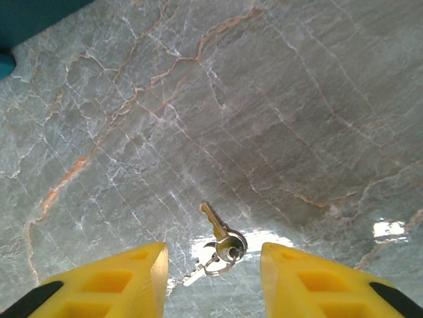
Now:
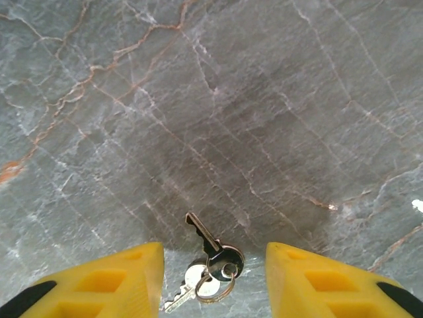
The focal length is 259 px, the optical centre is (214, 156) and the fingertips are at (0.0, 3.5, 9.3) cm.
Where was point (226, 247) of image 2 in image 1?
[230, 235]
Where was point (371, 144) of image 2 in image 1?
[353, 152]
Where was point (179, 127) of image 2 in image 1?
[196, 134]
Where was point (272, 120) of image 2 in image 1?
[268, 130]
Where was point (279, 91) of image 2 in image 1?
[273, 106]
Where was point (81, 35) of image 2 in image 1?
[130, 66]
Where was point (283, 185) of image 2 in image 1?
[278, 184]
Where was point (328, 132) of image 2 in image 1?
[315, 140]
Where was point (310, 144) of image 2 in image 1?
[299, 150]
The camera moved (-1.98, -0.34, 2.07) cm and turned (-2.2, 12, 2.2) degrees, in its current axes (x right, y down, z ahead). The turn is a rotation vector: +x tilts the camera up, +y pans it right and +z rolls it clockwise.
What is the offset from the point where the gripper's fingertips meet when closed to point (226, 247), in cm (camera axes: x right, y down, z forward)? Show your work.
In image 1: (230, 235)
Lens distortion: small
Corrected for the turn = (230, 235) rotated by (2.2, -12, -2.2) degrees = (178, 225)
Disparity in x = 178 - 226 = -48 px
Pixels from centre = 178 - 214 = -36 px
Depth = (focal length * move right - pixels from centre * move ahead) / disparity = (259 * (-1.98) - (-36) * 2.07) / (-48) = (-512.82 - (-74.52)) / (-48) = -438.3 / (-48) = 9.1 cm
Right of the camera = (x - centre x) * depth / focal length = (226 - 214) * 9.1 / 259 = 0.4 cm
Down from the camera = (y - centre y) * depth / focal length = (247 - 156) * 9.1 / 259 = 3.2 cm
Offset = (right, down, depth) - fingertips = (0.4, 3.2, 9.1) - (0.0, 3.5, 9.3) = (0.4, -0.3, -0.2) cm
Is that point where the fingertips would close? yes
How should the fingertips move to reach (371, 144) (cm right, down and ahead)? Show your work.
In image 1: (353, 152)
Lens distortion: small
Corrected for the turn = (353, 152) rotated by (2.2, -12, -2.2) degrees = (289, 139)
Disparity in x = 289 - 371 = -82 px
Pixels from centre = 289 - 214 = 75 px
Depth = (focal length * move right - pixels from centre * move ahead) / disparity = (259 * (-1.98) - 75 * 2.07) / (-82) = (-512.82 - 155.25) / (-82) = -668.07 / (-82) = 8.1 cm
Right of the camera = (x - centre x) * depth / focal length = (371 - 214) * 8.1 / 259 = 4.9 cm
Down from the camera = (y - centre y) * depth / focal length = (144 - 156) * 8.1 / 259 = -0.4 cm
Offset = (right, down, depth) - fingertips = (4.9, -0.4, 8.1) - (0.0, 3.5, 9.3) = (4.9, -3.9, -1.2) cm
Is that point where the fingertips would close? no
